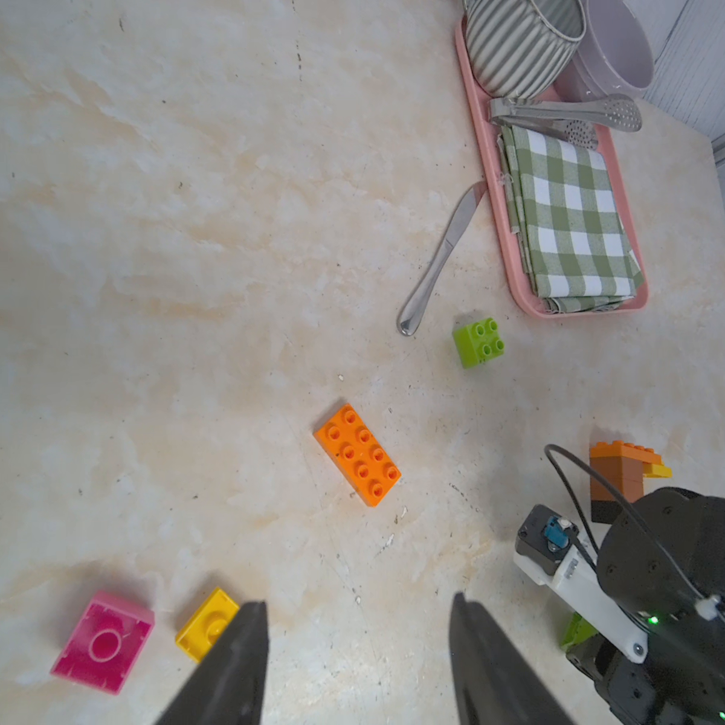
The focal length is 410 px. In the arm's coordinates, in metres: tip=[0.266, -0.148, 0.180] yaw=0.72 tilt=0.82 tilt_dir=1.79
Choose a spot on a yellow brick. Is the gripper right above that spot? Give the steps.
Yellow brick: pixel (205, 623)
Where the gripper would land: (221, 536)
Gap right in the picture ≈ -0.007 m
Gap up in the picture ≈ -0.040 m
Picture right, in the arm's axes = (cos(yaw), sin(yaw)) = (cos(0.72), sin(0.72)) = (0.752, 0.659)
Picture up, in the arm's axes = (-sin(yaw), cos(yaw)) = (-0.659, 0.752)
Move = gap right · picture right + gap up · picture up = -0.007 · (0.752, 0.659) + (-0.040) · (-0.659, 0.752) = (0.021, -0.035) m
New position = tip + move = (0.266, -0.148) + (0.021, -0.035) = (0.287, -0.183) m
Distance to move = √(0.021² + (-0.035)²) = 0.041 m
Lined up (within 0.02 m)? 0.041 ≥ 0.02, so no
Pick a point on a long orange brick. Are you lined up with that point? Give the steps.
Long orange brick: pixel (359, 454)
Where the gripper would land: (221, 536)
Gap right in the picture ≈ 0.087 m
Gap up in the picture ≈ 0.046 m
Picture right, in the arm's axes = (cos(yaw), sin(yaw)) = (cos(0.72), sin(0.72)) = (0.752, 0.659)
Picture up, in the arm's axes = (-sin(yaw), cos(yaw)) = (-0.659, 0.752)
Move = gap right · picture right + gap up · picture up = 0.087 · (0.752, 0.659) + 0.046 · (-0.659, 0.752) = (0.035, 0.092) m
New position = tip + move = (0.266, -0.148) + (0.035, 0.092) = (0.301, -0.056) m
Distance to move = √(0.035² + 0.092²) = 0.098 m
Lined up (within 0.02 m)? 0.098 ≥ 0.02, so no
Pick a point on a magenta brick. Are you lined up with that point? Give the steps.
Magenta brick: pixel (102, 641)
Where the gripper would land: (221, 536)
Gap right in the picture ≈ -0.055 m
Gap up in the picture ≈ -0.040 m
Picture right, in the arm's axes = (cos(yaw), sin(yaw)) = (cos(0.72), sin(0.72)) = (0.752, 0.659)
Picture up, in the arm's axes = (-sin(yaw), cos(yaw)) = (-0.659, 0.752)
Move = gap right · picture right + gap up · picture up = -0.055 · (0.752, 0.659) + (-0.040) · (-0.659, 0.752) = (-0.015, -0.066) m
New position = tip + move = (0.266, -0.148) + (-0.015, -0.066) = (0.251, -0.214) m
Distance to move = √((-0.015)² + (-0.066)²) = 0.068 m
Lined up (within 0.02 m)? 0.068 ≥ 0.02, so no
